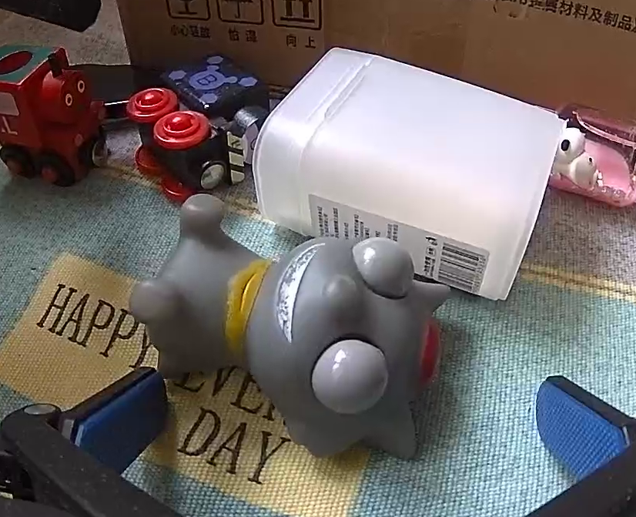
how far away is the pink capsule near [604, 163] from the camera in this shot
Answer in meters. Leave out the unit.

0.185

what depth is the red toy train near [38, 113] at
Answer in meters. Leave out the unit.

0.188

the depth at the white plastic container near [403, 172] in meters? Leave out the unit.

0.153

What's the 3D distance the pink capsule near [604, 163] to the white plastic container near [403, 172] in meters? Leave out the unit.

0.085

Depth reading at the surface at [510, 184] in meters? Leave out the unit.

0.148

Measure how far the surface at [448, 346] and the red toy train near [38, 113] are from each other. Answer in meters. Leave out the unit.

0.163

